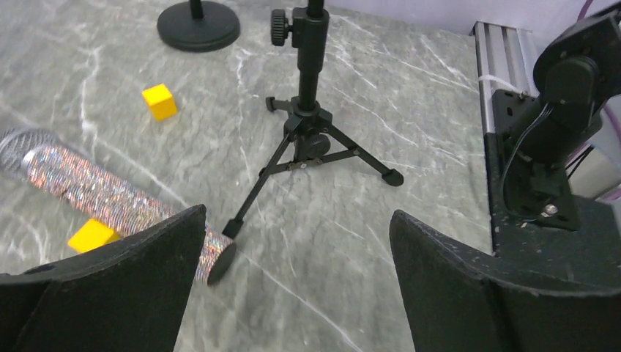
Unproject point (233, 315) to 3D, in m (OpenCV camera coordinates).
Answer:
(-0.059, 0.107, 0.244)

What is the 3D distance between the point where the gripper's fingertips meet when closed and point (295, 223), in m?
0.146

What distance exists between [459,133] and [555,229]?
0.142m

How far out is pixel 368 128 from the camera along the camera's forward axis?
372mm

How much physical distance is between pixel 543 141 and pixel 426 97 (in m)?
0.146

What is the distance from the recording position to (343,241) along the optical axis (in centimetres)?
28.7

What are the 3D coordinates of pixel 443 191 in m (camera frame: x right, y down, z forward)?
(0.139, 0.014, 0.328)

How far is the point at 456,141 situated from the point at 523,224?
115 mm

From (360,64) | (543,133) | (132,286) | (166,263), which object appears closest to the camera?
(132,286)

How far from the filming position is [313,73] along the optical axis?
0.226 meters

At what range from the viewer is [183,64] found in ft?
1.356

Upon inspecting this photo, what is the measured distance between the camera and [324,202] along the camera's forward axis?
0.309m

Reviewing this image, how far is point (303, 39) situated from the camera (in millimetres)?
204

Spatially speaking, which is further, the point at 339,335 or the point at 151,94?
the point at 151,94

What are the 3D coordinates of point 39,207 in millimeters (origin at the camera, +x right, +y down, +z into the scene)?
(-243, 27, 282)

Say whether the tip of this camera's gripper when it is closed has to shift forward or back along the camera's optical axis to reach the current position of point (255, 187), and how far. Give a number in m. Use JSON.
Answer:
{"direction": "forward", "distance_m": 0.126}

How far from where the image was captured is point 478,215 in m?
0.315

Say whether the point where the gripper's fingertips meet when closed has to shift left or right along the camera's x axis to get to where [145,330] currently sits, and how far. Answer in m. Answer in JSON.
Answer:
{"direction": "left", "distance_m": 0.044}

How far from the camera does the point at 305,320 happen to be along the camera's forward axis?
0.246m

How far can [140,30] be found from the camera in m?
0.450

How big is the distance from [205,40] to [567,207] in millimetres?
467

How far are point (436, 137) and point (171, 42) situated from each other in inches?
14.43

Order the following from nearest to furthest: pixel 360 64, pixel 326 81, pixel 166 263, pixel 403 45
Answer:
1. pixel 166 263
2. pixel 326 81
3. pixel 360 64
4. pixel 403 45

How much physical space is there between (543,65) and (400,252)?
270 mm

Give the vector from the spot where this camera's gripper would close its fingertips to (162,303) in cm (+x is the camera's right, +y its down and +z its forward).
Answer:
(-4.4, 2.5, -4.2)

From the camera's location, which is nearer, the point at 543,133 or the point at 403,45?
the point at 543,133

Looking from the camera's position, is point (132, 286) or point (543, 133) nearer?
point (132, 286)
